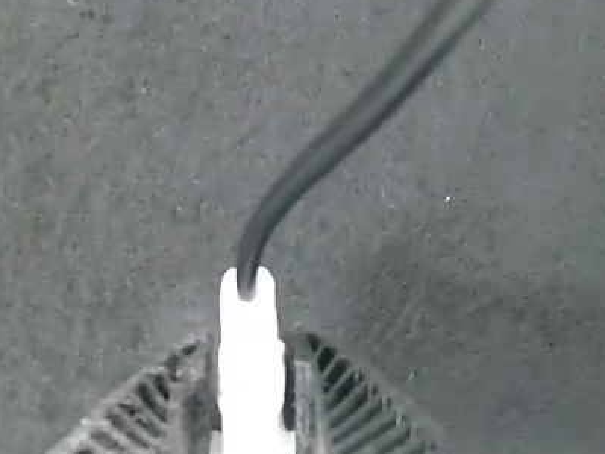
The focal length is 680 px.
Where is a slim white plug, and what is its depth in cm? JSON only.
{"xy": [249, 407], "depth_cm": 12.3}
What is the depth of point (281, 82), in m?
0.168
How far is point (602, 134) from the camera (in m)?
0.170
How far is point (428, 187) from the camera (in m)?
0.168
